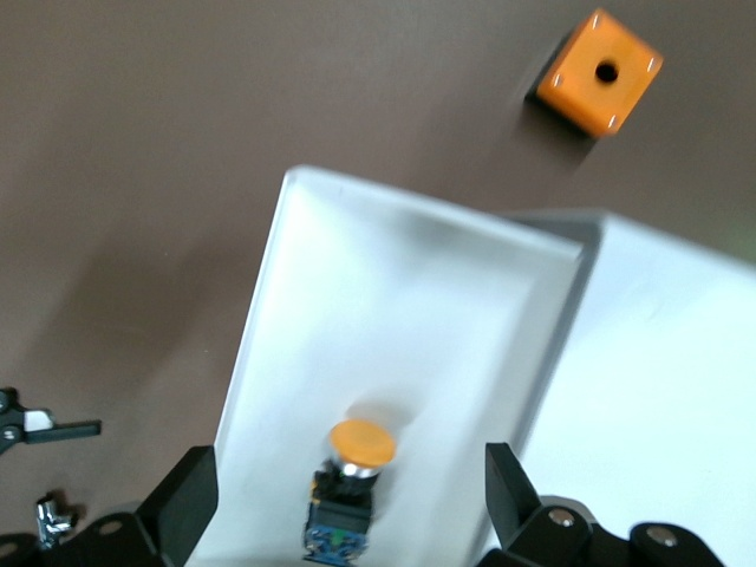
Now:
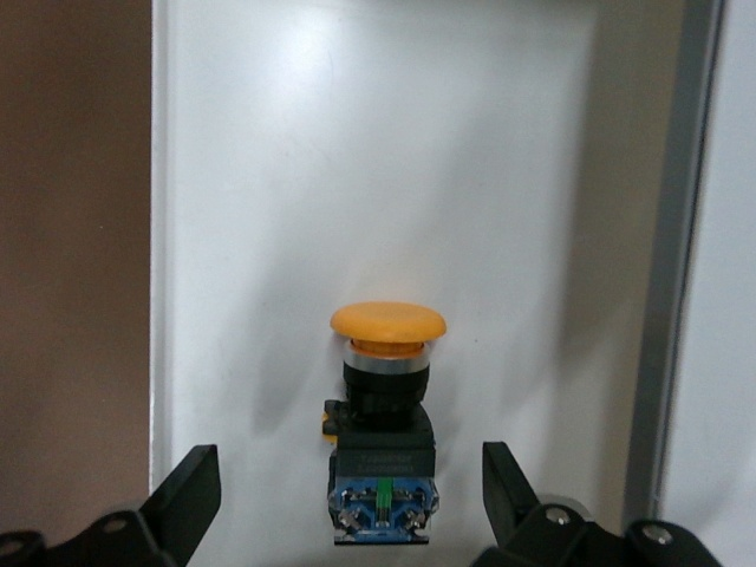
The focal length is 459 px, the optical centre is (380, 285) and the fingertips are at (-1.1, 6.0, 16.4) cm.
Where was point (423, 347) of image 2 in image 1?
[378, 466]
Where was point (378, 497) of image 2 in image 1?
[333, 538]
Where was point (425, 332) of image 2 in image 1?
[382, 460]
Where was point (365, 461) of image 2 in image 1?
[332, 518]
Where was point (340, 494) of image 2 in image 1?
[312, 532]
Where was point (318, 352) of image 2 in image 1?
[317, 439]
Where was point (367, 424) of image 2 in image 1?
[337, 499]
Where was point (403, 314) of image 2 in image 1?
[371, 443]
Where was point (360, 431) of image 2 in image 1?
[332, 501]
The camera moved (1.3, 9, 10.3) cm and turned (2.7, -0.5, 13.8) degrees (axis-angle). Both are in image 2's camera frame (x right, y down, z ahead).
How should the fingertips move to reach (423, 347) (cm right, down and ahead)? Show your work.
In image 1: (378, 466)
Lens distortion: small
Without the rotation = (378, 466) rotated by (-2.7, 0.5, -13.8) degrees = (429, 486)
Shift in y = 486 - 347 = 139 px
Pixels from centre = 486 - 285 = 201 px
Depth = (focal length * move down - pixels from centre * move ahead) / shift = (459 * 9 - 201 * 10.3) / 139 = (4131 - 2070.3) / 139 = 2060.7 / 139 = 14.8 cm
Right of the camera = (x - centre x) * depth / focal length = (423 - 380) * 14.8 / 459 = 1.4 cm
Down from the camera = (y - centre y) * depth / focal length = (347 - 285) * 14.8 / 459 = 2.0 cm
Offset = (right, down, depth) - fingertips = (1.4, 2.0, 14.8) - (-1.1, 6.0, 16.4) = (2.5, -4.0, -1.6) cm
Would closing now pinch that exact spot? no
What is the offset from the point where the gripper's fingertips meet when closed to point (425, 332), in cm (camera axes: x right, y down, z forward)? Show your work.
In image 1: (382, 460)
Lens distortion: small
Without the rotation = (382, 460) rotated by (-2.7, 0.5, -13.8) degrees = (431, 479)
Shift in y = 479 - 332 = 147 px
Pixels from centre = 479 - 285 = 194 px
Depth = (focal length * move down - pixels from centre * move ahead) / shift = (459 * 9 - 194 * 10.3) / 147 = (4131 - 1998.2) / 147 = 2132.8 / 147 = 14.5 cm
Right of the camera = (x - centre x) * depth / focal length = (425 - 380) * 14.5 / 459 = 1.4 cm
Down from the camera = (y - centre y) * depth / focal length = (332 - 285) * 14.5 / 459 = 1.5 cm
Offset = (right, down, depth) - fingertips = (1.4, 1.5, 14.5) - (-1.1, 6.0, 16.4) = (2.5, -4.5, -1.9) cm
Would closing now pinch that exact spot? no
